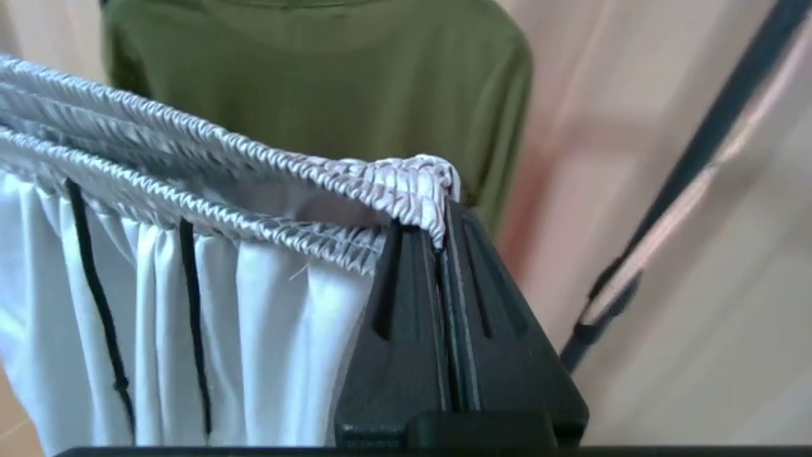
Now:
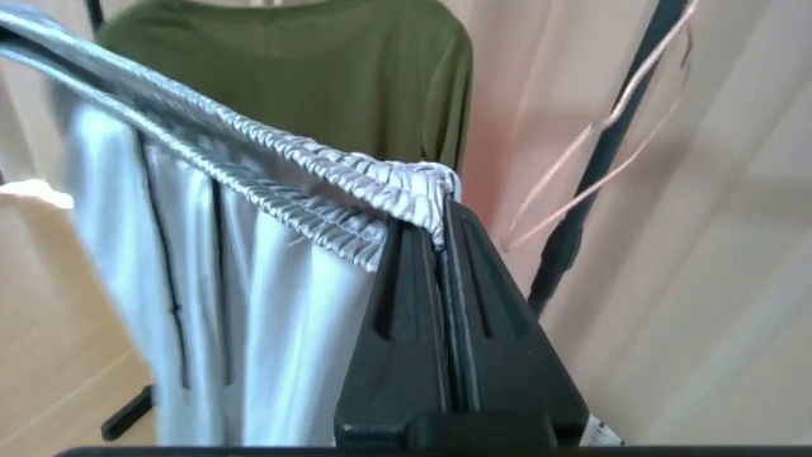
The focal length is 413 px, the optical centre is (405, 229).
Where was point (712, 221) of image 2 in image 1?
[778, 258]
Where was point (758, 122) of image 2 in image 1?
out of view
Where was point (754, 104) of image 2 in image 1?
out of view
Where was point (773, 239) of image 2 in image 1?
out of view
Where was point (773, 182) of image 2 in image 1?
out of view
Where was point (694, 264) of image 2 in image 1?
[751, 305]
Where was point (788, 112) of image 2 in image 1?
out of view
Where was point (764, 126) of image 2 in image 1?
out of view
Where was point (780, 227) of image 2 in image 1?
out of view
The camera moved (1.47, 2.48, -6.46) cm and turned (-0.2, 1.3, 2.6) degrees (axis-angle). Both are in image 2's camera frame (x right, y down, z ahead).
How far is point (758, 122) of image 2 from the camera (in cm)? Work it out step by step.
Match in image 1: out of view, so can't triangulate
Depth ≈ 48.6 cm
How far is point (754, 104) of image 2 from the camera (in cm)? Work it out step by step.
Match in image 1: out of view, so can't triangulate
Depth ≈ 47.9 cm
